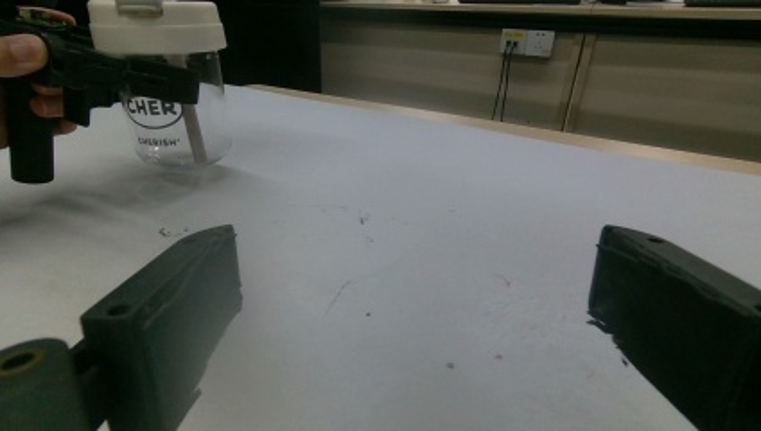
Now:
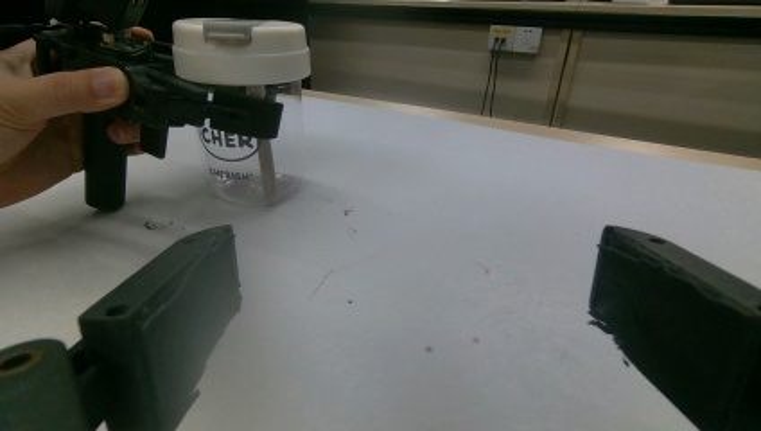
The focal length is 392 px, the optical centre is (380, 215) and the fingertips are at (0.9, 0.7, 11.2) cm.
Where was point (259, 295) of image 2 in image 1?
[274, 305]
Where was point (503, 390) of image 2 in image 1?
[528, 411]
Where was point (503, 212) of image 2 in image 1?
[521, 222]
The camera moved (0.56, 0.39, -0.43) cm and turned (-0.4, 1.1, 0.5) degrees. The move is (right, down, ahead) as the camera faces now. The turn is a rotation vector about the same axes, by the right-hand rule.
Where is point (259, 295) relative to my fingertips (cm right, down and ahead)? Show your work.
In image 1: (274, 305)
Lens distortion: small
Corrected for the turn = (274, 305) rotated by (0.4, -1.1, -0.5) degrees = (267, 304)
Parallax in y = 304 - 295 = 9 px, too small to triangulate
Depth by eye ≈ 20.0 cm
Right of the camera = (x - centre x) × depth / focal length = (259 - 380) × 20.0 / 392 = -6.2 cm
Down from the camera = (y - centre y) × depth / focal length = (295 - 215) × 20.0 / 392 = 4.1 cm
Offset = (right, down, depth) - fingertips = (-6.2, 4.1, 20.0) - (0.9, 0.7, 11.2) = (-7.1, 3.4, 8.8) cm
Between the fingers? no
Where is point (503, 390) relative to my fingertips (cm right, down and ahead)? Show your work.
In image 1: (528, 411)
Lens distortion: small
Corrected for the turn = (528, 411) rotated by (0.4, -1.1, -0.5) degrees = (521, 405)
Parallax in x = 521 - 503 = 18 px
Pixels from centre = 521 - 380 = 141 px
Depth = (focal length × move right - pixels from centre × move ahead) / parallax = (392 × 0.56 - 141 × (-0.43)) / 18 = (219.52 - (-60.63)) / 18 = 280.15 / 18 = 15.6 cm
Right of the camera ≈ 5.0 cm
Down from the camera ≈ 7.1 cm
Offset = (right, down, depth) - fingertips = (5.0, 7.1, 15.6) - (0.9, 0.7, 11.2) = (4.1, 6.4, 4.4) cm
Between the fingers? no
